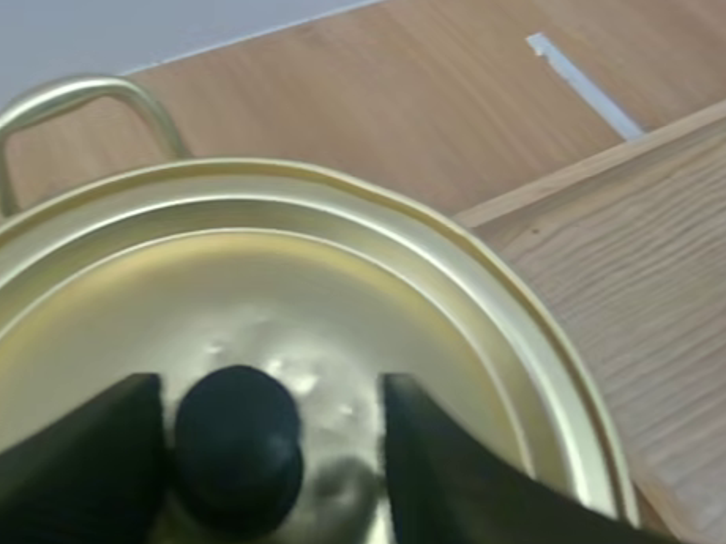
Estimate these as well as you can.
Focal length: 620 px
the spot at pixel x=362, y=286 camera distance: 15.2 centimetres.
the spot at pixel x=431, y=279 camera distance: 15.0 centimetres.
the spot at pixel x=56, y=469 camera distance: 7.9 centimetres.
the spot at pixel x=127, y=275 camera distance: 14.2 centimetres.
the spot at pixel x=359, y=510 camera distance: 12.5 centimetres.
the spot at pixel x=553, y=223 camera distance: 24.8 centimetres.
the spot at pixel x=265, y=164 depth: 15.4 centimetres.
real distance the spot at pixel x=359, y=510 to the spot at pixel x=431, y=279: 5.5 centimetres.
